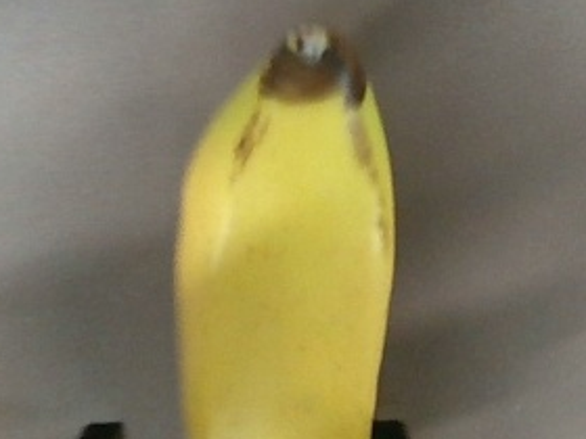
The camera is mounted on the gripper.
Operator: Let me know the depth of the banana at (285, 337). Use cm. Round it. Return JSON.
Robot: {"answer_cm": 13}
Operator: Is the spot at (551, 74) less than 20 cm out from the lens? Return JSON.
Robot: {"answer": true}
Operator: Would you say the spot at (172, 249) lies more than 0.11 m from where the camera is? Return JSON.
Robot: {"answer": true}
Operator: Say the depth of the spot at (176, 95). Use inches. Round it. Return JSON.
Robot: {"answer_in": 6}
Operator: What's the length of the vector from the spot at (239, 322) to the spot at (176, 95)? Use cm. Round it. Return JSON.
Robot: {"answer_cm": 5}
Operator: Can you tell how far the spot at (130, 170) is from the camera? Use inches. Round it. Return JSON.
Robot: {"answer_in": 6}
